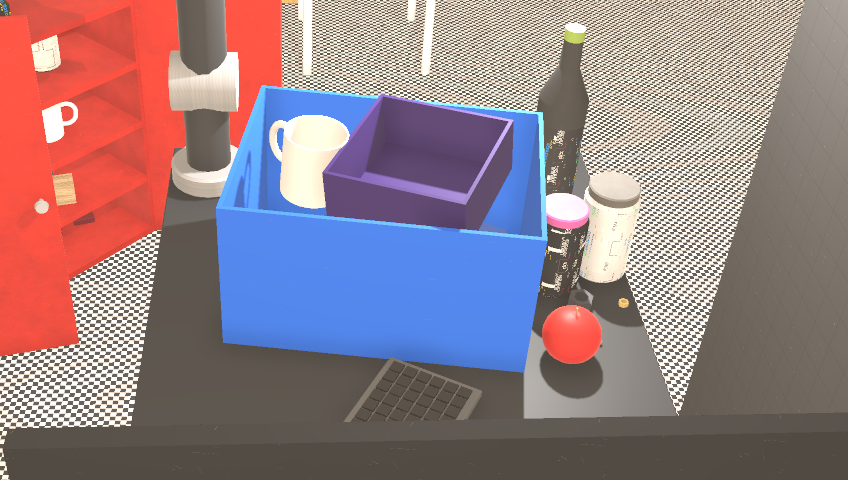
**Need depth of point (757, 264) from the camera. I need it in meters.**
Close to 1.95 meters.

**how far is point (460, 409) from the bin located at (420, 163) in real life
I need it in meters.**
About 0.35 meters apart.

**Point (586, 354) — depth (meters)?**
About 1.44 meters.

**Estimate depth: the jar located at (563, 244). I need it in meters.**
About 1.52 meters from the camera.

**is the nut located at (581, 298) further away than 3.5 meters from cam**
no

